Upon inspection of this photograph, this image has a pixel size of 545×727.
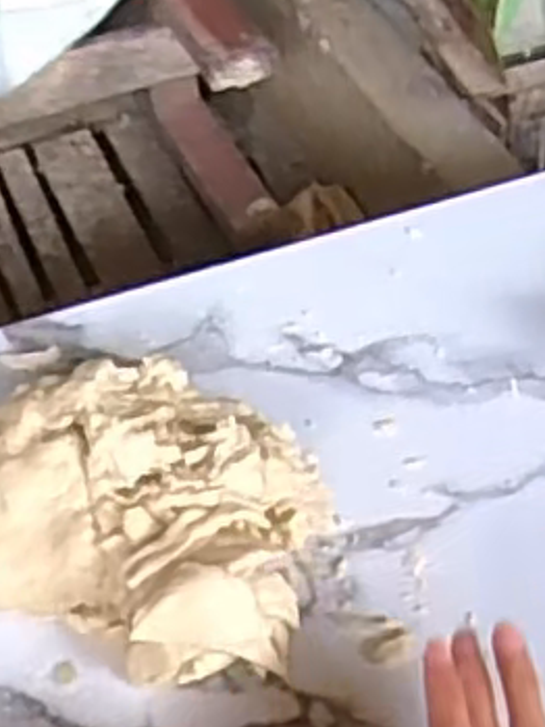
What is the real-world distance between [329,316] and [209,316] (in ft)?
0.198

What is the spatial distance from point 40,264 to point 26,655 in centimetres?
71.5

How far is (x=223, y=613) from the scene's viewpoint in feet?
1.500

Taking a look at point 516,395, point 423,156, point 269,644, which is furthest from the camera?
point 423,156

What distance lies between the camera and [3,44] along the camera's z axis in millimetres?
1013

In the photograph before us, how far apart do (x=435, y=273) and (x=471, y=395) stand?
0.080 m

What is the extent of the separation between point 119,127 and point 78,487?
820mm

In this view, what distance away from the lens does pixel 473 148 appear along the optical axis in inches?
39.84

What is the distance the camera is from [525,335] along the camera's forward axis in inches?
23.58

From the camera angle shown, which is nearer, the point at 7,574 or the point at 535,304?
the point at 7,574

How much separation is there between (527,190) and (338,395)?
0.178 meters

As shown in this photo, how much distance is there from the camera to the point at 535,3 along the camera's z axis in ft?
3.250

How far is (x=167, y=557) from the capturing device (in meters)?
0.464

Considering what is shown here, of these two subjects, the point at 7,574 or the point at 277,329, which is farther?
the point at 277,329

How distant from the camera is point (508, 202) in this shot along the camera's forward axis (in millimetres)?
660

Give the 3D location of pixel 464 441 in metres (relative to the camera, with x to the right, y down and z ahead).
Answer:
(0.089, 0.036, 0.560)

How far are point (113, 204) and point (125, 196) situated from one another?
0.018 m

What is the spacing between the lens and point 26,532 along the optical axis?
49.8cm

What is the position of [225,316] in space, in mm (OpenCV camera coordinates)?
(-23, -23, 614)

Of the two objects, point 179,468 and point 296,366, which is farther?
point 296,366

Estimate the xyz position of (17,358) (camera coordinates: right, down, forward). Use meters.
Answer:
(-0.123, -0.003, 0.605)

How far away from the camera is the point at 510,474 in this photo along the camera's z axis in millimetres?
546

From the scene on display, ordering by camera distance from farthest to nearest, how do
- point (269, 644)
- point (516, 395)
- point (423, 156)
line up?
1. point (423, 156)
2. point (516, 395)
3. point (269, 644)
